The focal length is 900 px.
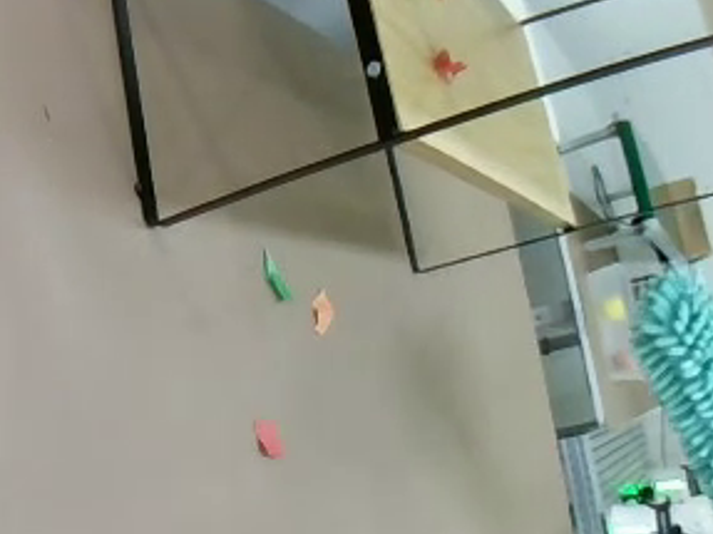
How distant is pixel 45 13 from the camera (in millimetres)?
469

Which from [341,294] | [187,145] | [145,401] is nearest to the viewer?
[145,401]

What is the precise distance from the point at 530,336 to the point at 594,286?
1.054 meters

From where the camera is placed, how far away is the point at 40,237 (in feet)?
1.388

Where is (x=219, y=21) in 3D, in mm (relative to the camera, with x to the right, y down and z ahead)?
(-99, -184, 647)

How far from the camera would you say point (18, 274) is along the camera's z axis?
0.403 m

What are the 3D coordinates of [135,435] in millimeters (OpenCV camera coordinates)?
(-113, 86, 447)

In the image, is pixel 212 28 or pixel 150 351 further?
pixel 212 28

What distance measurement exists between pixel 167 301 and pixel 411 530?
1.083 ft

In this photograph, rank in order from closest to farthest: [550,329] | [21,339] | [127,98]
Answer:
[21,339], [127,98], [550,329]

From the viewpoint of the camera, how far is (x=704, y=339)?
0.735m

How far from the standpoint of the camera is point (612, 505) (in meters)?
2.172

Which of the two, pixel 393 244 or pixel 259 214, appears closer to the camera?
pixel 259 214

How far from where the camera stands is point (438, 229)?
959 mm

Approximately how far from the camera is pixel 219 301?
0.552 m

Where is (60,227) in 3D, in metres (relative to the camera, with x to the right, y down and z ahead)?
(-0.149, -0.022, 0.439)

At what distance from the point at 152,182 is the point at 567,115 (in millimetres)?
2514

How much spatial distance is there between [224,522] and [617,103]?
2.908 m

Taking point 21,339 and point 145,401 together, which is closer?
point 21,339

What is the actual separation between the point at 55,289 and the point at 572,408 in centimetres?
177.3

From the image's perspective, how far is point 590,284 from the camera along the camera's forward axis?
85.05 inches

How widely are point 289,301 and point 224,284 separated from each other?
7.8 centimetres

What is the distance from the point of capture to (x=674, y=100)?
3.136 meters
